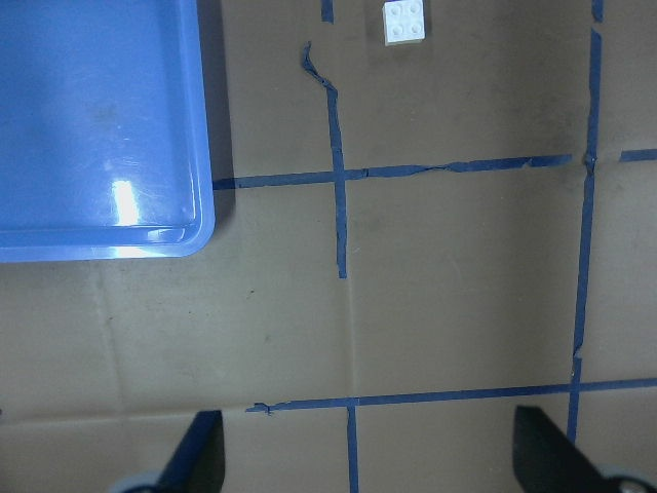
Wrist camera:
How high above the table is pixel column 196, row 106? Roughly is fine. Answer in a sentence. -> Its height is 3cm.
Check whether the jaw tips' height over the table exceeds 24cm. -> Yes.
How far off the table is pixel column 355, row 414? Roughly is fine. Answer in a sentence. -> Its height is 0cm.
